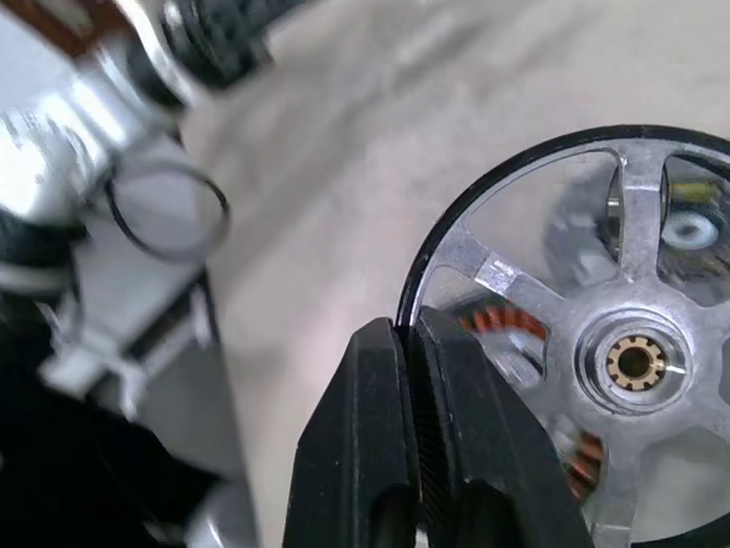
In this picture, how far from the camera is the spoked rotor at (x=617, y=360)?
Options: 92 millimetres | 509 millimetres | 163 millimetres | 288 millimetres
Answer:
92 millimetres
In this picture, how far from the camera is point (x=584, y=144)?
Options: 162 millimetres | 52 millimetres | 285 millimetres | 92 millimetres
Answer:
92 millimetres
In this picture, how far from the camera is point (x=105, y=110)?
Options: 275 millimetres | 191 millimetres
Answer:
275 millimetres
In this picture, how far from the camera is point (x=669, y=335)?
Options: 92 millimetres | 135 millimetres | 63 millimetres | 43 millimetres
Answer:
92 millimetres
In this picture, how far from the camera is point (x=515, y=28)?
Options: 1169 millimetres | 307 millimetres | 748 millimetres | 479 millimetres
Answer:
307 millimetres
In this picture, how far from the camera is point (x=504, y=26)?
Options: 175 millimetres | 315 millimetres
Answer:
315 millimetres
